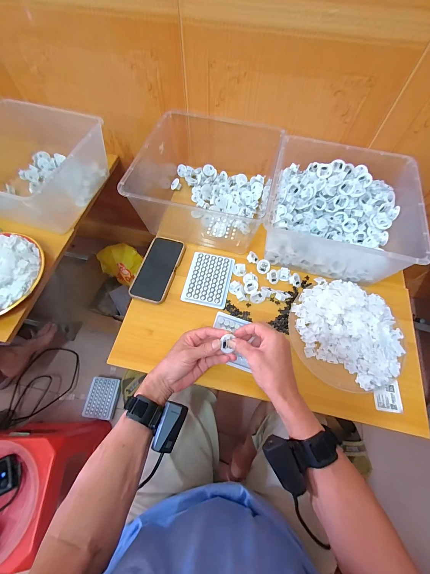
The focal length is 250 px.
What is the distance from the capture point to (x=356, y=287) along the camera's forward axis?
0.51 metres

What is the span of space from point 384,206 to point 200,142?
46.5 centimetres

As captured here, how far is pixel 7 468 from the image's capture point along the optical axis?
0.52 m

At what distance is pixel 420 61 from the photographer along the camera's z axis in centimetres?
42.2

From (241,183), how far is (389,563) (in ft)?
2.22

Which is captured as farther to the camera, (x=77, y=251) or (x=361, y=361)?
(x=77, y=251)

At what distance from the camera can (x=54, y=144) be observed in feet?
2.15

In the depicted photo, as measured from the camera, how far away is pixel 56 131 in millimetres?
636

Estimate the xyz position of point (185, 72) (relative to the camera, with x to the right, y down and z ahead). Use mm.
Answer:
(-61, -439, 507)

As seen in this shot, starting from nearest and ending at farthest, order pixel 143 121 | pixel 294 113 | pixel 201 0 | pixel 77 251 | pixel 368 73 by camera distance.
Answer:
pixel 201 0 < pixel 368 73 < pixel 294 113 < pixel 143 121 < pixel 77 251

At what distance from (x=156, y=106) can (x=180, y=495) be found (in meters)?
0.79

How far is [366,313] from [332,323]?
0.07 m

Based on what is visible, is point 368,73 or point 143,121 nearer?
point 368,73

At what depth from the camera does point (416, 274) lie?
0.92 meters

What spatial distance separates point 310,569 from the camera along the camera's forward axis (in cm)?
35.0

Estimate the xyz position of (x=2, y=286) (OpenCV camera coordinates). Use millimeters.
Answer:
(-418, -2, 488)

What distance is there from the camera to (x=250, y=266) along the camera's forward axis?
0.57 metres

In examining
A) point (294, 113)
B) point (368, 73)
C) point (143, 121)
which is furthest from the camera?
point (143, 121)

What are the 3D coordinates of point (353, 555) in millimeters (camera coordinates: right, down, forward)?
(158, 306, 283)

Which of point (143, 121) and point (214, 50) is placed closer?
point (214, 50)

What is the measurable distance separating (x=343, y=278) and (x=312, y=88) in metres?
0.39

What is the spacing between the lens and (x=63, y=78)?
560 mm

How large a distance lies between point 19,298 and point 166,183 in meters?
0.43
